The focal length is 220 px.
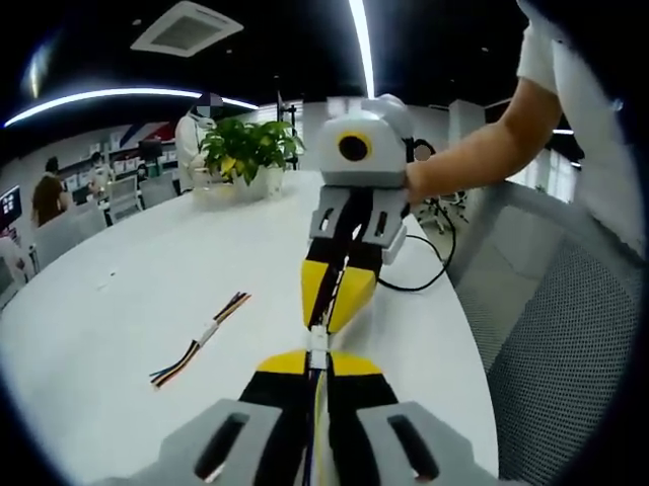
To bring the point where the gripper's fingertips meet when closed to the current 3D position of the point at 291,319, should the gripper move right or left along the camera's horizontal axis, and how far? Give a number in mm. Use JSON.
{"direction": "left", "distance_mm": 30}

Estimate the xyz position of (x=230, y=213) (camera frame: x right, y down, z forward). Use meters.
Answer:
(-0.278, -0.116, 0.604)

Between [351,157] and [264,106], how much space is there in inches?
245.33

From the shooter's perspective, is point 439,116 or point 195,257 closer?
point 195,257

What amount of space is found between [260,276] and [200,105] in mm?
1707

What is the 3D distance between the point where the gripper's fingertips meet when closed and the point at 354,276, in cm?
4.4

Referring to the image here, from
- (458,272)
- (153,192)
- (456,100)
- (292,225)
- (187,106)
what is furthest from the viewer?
(187,106)

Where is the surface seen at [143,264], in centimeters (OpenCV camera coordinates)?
(-35.2, 2.7, 31.1)

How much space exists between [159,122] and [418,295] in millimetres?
6688

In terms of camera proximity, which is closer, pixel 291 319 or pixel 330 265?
pixel 330 265

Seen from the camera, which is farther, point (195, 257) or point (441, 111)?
point (441, 111)

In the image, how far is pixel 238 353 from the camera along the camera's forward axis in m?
0.17

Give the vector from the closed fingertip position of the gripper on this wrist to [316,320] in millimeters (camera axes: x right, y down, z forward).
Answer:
(-1, -3, 16)

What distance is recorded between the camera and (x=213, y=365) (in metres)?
0.15

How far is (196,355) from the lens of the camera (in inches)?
6.30

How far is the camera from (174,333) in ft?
0.59

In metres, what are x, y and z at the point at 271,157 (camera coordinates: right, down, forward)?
(-0.179, -0.330, 0.687)

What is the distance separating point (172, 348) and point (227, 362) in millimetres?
67

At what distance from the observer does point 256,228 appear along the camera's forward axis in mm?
468

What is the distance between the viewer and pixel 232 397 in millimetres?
128

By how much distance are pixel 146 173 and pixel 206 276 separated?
16.561 feet

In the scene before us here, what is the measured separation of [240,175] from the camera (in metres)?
0.64

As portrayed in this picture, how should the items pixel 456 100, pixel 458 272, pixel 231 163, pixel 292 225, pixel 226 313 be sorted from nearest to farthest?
pixel 226 313 < pixel 458 272 < pixel 292 225 < pixel 231 163 < pixel 456 100

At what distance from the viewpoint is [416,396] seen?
127mm

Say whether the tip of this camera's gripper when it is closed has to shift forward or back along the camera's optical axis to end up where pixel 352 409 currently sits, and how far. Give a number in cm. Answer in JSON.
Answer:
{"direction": "back", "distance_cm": 6.9}

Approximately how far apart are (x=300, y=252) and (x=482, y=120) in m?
5.27

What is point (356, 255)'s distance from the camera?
149mm
